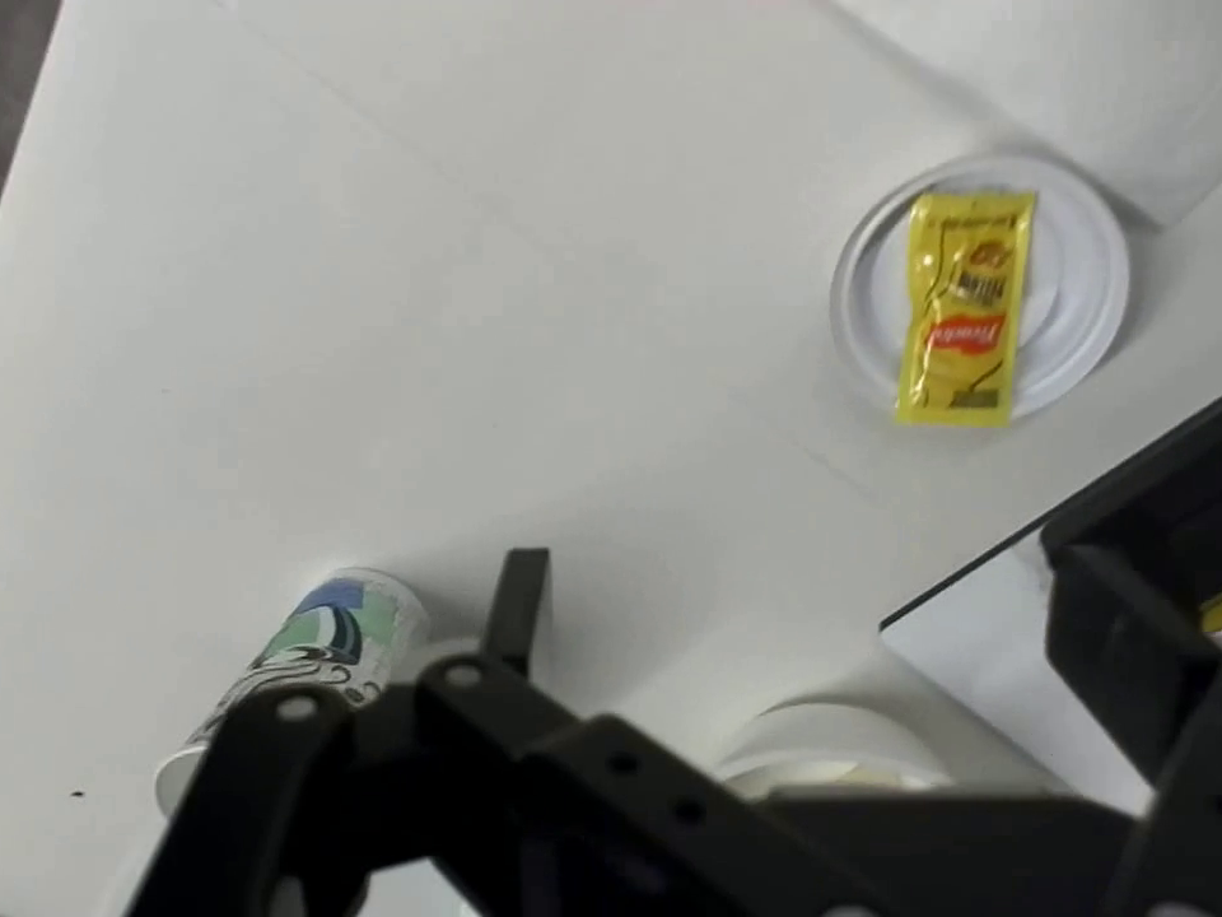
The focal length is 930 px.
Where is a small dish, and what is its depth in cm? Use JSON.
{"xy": [1063, 331], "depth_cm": 31.7}
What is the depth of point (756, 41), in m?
0.284
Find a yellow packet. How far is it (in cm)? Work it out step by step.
Pixel: (968, 306)
Endpoints: (953, 425), (974, 191)
Apparent size = √((974 − 953)² + (425 − 191)²) = 235 px
Physical size ≈ 7.9 cm
Depth = focal length × physical size / apparent size = 930 × 7.9 / 235 = 31.3 cm
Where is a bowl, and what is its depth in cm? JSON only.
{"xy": [829, 727], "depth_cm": 40.5}
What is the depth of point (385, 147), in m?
0.319
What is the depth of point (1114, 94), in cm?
27.8
